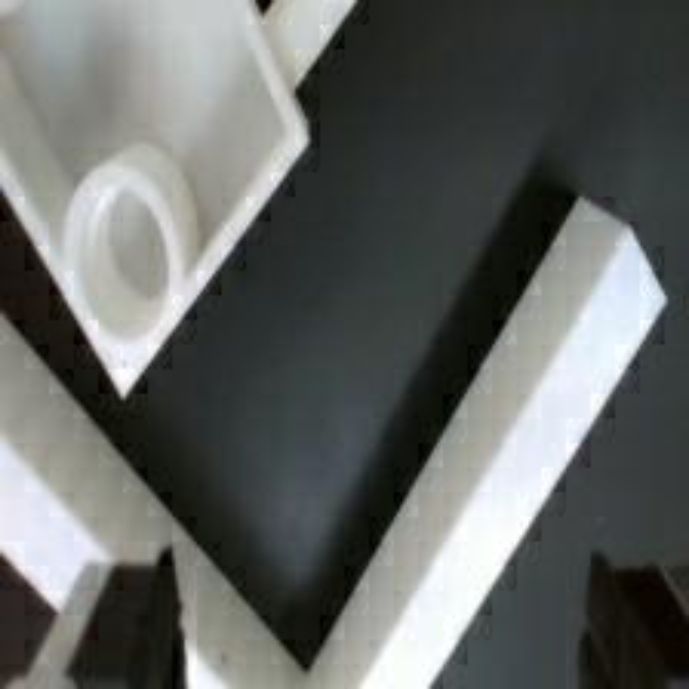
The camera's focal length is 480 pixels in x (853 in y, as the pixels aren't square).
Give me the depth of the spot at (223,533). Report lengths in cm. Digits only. 18.8
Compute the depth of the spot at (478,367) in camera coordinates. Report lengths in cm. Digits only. 18.5
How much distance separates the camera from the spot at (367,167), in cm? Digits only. 16.7
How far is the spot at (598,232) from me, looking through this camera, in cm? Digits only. 15.8
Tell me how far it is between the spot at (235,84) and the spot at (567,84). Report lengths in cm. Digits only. 11.2
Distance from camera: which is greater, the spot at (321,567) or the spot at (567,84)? spot at (321,567)
